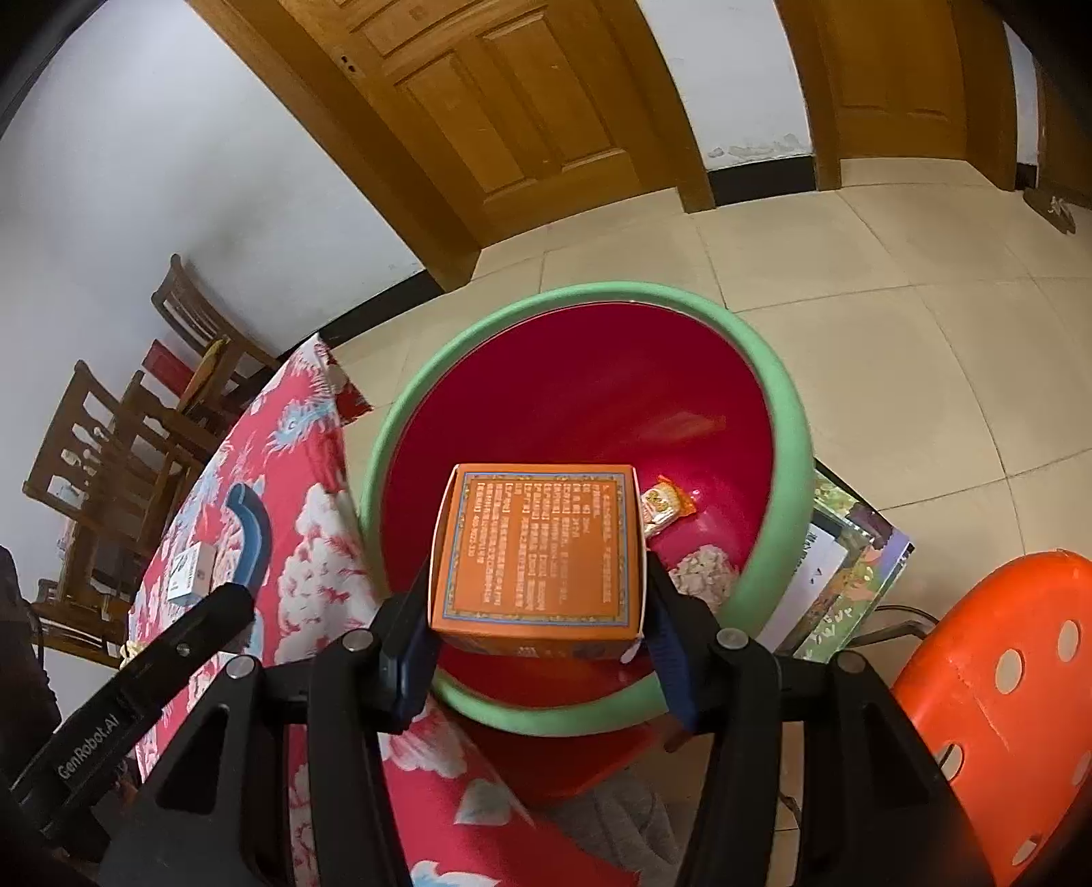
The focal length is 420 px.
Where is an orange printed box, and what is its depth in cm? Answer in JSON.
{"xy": [540, 546], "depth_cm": 9.4}
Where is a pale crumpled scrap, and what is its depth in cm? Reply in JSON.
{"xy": [707, 577], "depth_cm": 32.2}
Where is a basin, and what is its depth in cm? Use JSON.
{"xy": [785, 410], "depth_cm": 13.5}
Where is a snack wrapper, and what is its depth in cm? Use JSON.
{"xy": [666, 509], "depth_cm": 38.6}
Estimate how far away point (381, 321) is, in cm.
159.2
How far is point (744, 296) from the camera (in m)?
0.839
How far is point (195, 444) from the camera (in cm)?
112.2
